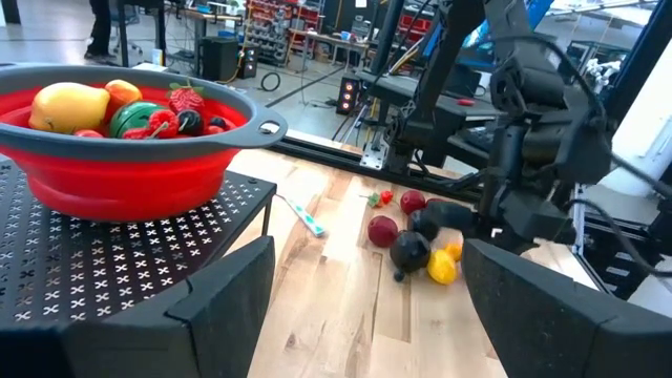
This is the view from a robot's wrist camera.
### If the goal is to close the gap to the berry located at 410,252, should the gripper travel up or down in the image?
down

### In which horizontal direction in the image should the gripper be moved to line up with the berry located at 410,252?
right

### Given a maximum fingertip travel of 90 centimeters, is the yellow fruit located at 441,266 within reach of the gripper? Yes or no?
yes

